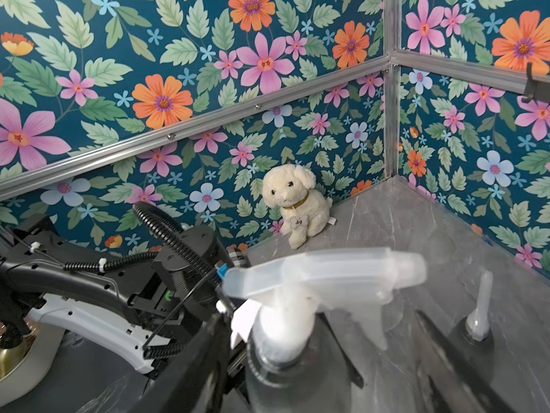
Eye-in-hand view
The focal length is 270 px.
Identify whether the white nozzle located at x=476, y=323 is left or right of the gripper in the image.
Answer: right
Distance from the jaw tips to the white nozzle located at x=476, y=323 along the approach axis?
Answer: around 0.206 m
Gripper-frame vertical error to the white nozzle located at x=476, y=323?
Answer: down 0.279 m
